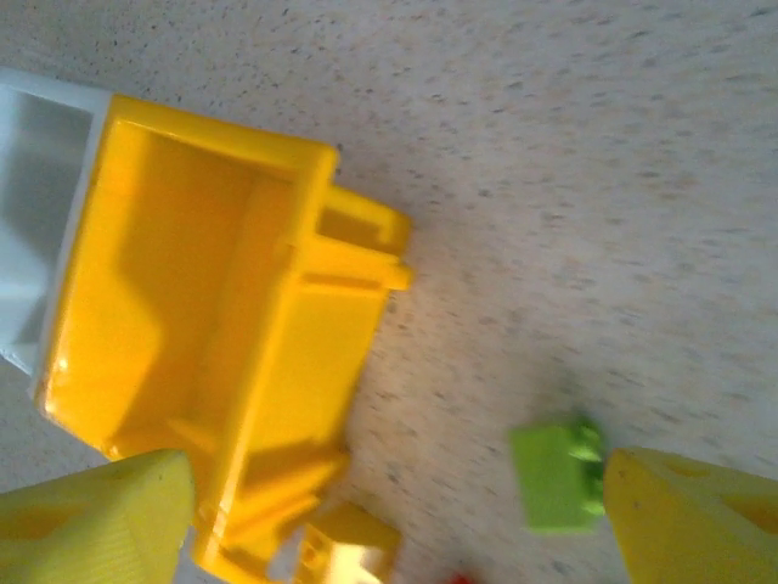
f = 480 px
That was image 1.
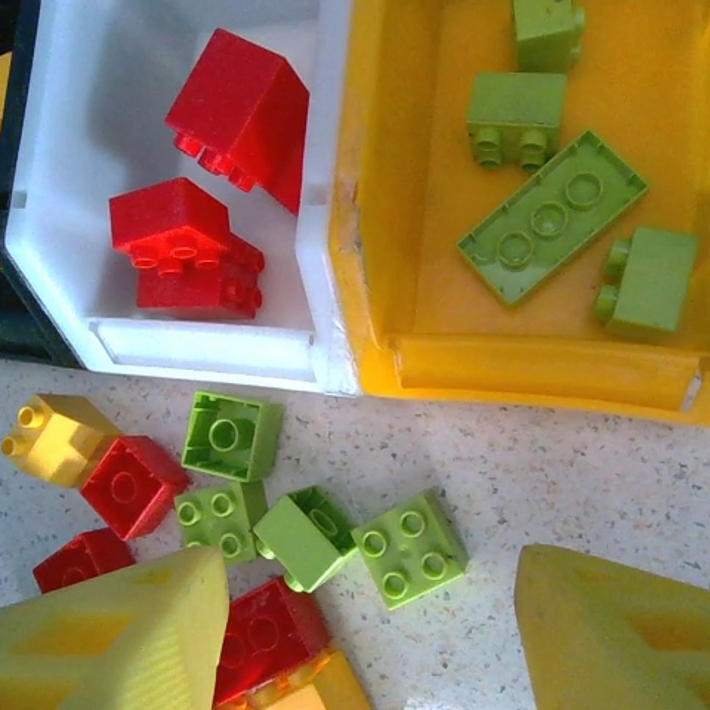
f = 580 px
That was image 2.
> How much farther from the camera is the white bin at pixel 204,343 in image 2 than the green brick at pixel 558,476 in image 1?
75 millimeters
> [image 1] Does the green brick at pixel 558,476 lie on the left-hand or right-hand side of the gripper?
right
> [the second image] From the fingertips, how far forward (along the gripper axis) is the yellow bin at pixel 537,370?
94 millimeters
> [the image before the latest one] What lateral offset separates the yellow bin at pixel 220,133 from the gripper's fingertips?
left by 60 millimeters
